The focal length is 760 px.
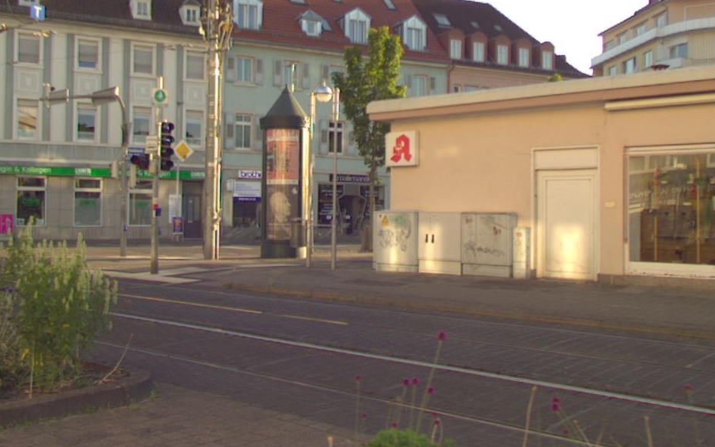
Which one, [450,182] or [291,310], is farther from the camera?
[450,182]

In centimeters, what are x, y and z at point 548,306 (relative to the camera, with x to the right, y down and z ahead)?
(304, 128, 1246)

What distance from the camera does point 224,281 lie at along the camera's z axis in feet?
52.1

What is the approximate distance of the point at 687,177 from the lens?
48.9 ft

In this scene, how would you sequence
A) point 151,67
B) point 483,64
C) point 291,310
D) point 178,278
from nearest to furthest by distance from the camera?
point 291,310 → point 178,278 → point 151,67 → point 483,64

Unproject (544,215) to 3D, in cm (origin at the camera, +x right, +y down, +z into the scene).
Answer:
(395, -17, 1643)

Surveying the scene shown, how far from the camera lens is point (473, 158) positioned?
17.3 metres

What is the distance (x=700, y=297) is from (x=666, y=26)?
6068 cm

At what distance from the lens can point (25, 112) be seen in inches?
1514

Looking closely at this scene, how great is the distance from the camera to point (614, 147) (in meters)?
15.3

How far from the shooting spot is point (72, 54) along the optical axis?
3913cm

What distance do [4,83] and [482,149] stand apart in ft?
96.9

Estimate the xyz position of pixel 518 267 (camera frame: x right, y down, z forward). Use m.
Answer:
(3.38, 0.91, 16.35)

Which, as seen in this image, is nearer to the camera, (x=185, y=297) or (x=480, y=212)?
(x=185, y=297)

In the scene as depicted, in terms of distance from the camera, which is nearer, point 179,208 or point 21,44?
point 21,44

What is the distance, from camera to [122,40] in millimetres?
40296

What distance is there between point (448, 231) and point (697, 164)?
5226 mm

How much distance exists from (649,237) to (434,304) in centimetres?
622

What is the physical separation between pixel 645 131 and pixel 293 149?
38.3ft

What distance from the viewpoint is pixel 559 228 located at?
16262mm

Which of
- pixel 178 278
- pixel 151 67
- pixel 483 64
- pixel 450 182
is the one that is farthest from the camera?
pixel 483 64

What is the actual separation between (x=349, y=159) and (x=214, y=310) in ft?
118

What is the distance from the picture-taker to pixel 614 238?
50.4 ft
